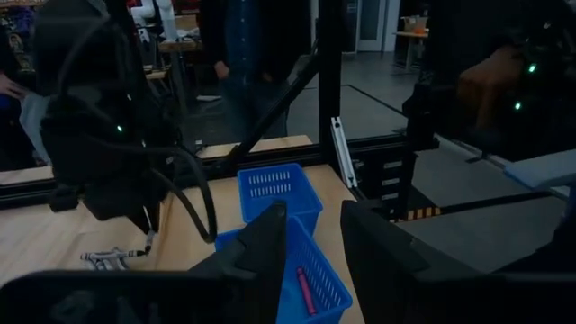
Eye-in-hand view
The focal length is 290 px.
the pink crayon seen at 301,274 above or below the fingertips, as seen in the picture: below
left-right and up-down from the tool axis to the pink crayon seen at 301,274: right: 0.3cm, then down: 20.2cm
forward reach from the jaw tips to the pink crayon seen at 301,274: 20.3cm
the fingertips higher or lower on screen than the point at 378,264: higher
